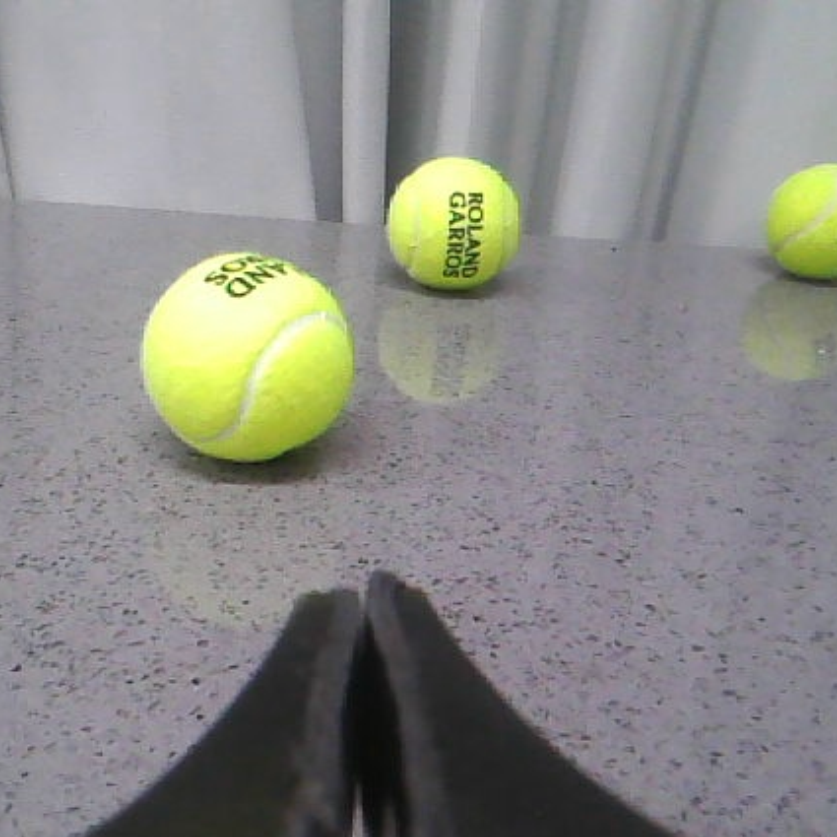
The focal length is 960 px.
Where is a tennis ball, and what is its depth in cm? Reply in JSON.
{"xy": [247, 353], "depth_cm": 28.6}
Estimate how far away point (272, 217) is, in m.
0.639
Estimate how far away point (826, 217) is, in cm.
53.8
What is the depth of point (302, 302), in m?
0.297
